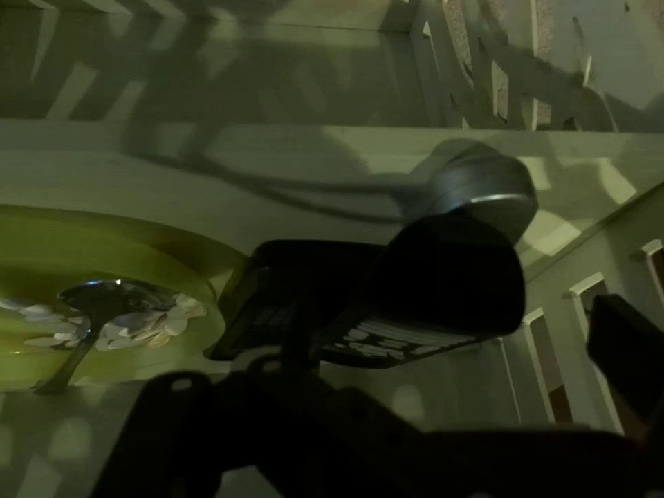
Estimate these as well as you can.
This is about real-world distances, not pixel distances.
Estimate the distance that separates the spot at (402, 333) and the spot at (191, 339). Estimated: 15.7cm.
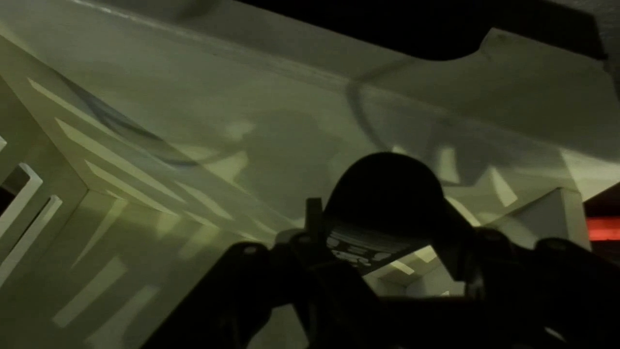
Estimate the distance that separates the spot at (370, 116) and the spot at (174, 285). Estimated: 28.1cm.
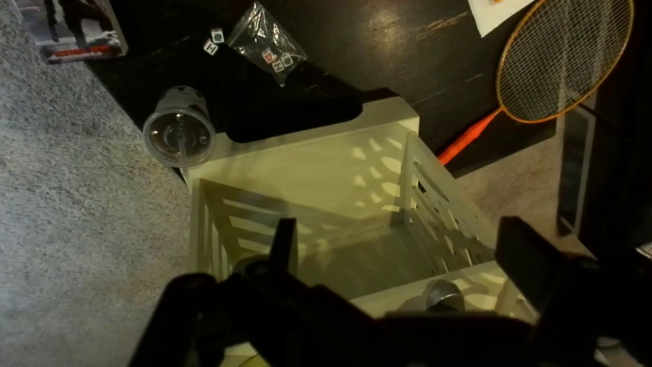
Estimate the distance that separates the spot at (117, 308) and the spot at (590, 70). Estimated: 172.8cm.
